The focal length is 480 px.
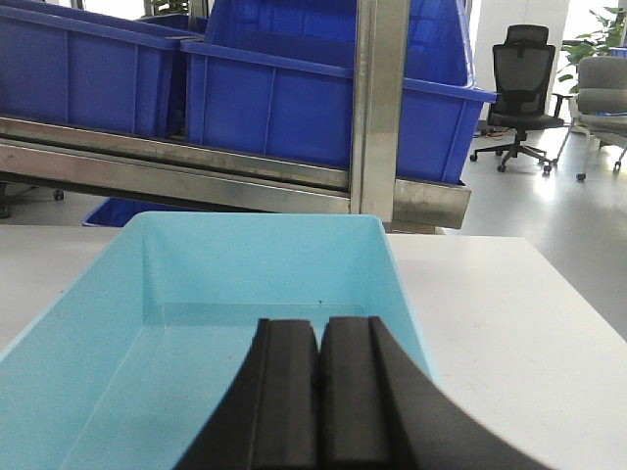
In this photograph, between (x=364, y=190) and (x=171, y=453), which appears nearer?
(x=171, y=453)

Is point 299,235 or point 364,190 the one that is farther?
point 364,190

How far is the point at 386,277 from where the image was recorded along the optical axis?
397 millimetres

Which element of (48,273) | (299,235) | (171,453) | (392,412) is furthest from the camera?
(48,273)

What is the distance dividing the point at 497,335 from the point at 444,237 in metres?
0.236

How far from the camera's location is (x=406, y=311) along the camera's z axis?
0.328 meters

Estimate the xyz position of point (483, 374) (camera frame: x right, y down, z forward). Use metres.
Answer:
(0.148, 0.136, 0.424)

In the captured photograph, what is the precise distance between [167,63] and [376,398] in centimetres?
71.9

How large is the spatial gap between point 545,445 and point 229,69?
58.9cm

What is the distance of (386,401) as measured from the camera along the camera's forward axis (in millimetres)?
82

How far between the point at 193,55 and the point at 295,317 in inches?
16.52

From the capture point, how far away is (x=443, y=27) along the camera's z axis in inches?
34.10

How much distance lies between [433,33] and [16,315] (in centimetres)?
80.5

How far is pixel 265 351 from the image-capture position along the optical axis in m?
0.097

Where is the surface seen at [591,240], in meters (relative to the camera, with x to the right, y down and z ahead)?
(1.486, 0.117, 2.616)

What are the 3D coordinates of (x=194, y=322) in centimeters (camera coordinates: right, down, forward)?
(-11.4, 10.0, 46.7)

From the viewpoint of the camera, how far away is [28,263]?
0.570m

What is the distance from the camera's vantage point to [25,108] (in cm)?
72.5

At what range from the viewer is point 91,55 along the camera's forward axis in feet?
2.303

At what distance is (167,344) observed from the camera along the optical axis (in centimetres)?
43.8

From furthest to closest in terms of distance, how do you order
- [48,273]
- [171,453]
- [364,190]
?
1. [364,190]
2. [48,273]
3. [171,453]

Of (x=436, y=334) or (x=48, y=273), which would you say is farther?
(x=48, y=273)

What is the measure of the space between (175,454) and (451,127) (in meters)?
0.558
